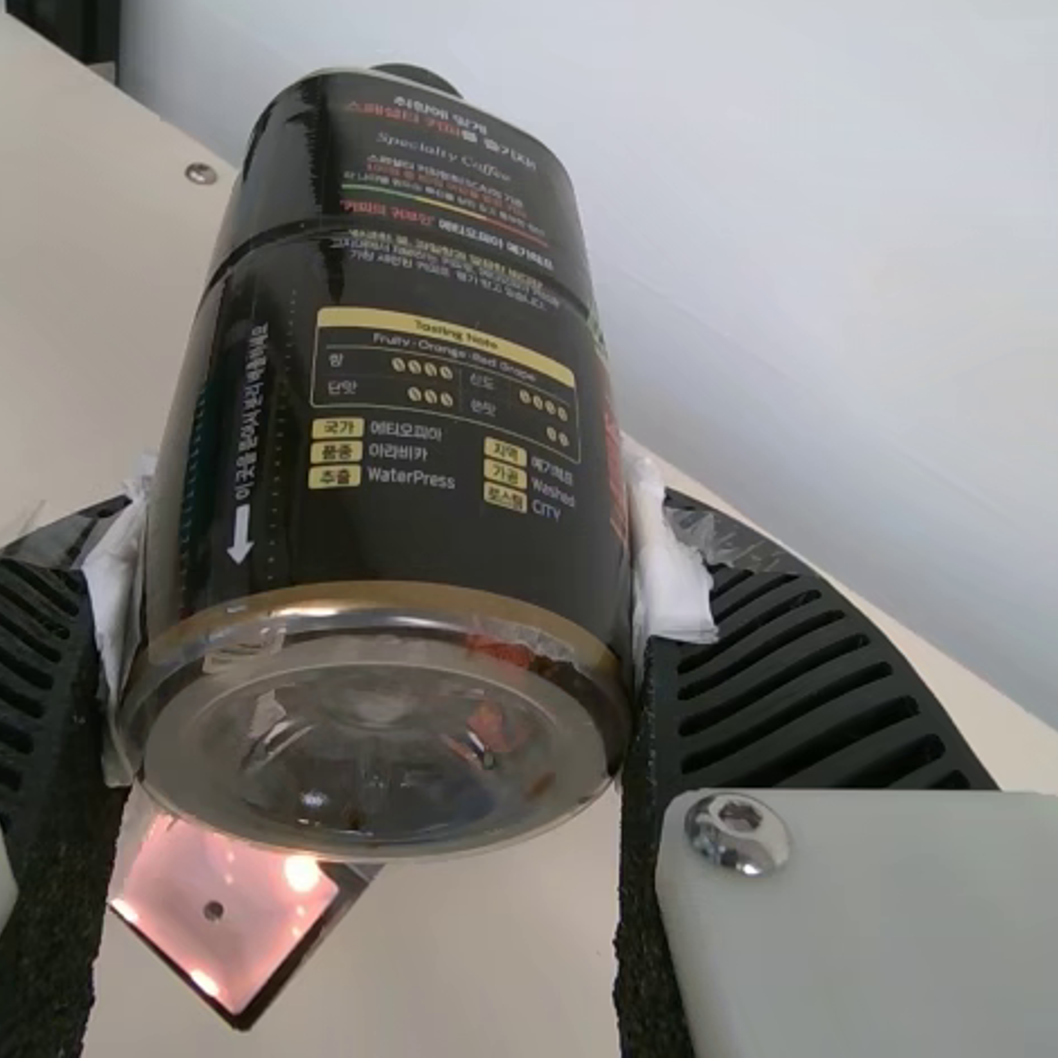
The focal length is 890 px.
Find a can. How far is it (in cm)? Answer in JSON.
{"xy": [381, 662], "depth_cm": 8.5}
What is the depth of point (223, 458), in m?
0.09
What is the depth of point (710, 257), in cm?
34.6
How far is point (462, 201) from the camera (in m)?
0.11
